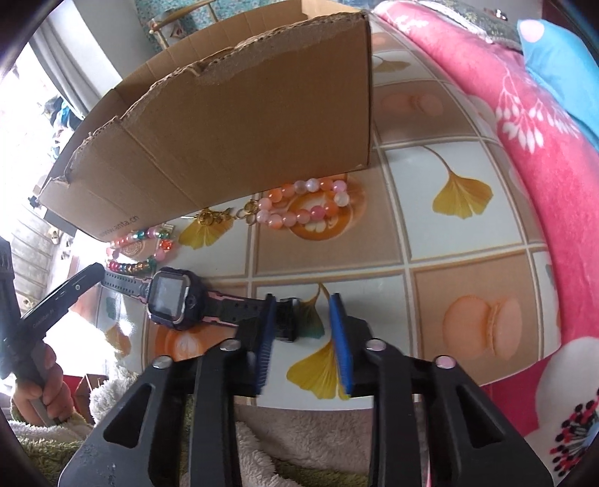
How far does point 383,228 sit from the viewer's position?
0.434 ft

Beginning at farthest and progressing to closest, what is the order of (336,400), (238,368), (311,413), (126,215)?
(126,215)
(311,413)
(336,400)
(238,368)

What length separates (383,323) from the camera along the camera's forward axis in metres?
0.113

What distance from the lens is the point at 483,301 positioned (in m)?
0.101

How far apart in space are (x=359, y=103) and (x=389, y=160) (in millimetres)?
57

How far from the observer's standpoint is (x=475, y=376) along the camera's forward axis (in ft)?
0.286

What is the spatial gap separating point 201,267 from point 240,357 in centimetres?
9.3

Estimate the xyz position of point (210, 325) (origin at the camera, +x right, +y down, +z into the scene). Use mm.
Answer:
(-60, 49, 132)

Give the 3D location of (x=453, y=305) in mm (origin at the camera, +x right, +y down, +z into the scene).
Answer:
(81, 31, 106)

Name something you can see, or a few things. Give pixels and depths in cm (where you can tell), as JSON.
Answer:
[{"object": "black watch", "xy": [170, 300], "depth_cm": 13.1}, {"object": "pink flowered blanket", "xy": [524, 157]}]

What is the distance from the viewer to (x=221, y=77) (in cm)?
7.7

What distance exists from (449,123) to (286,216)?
15.6 cm

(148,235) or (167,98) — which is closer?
(167,98)

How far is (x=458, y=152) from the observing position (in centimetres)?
13.6

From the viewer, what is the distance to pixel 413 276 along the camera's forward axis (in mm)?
118

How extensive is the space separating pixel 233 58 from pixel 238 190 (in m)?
0.095

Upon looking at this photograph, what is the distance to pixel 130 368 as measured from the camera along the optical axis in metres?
0.130
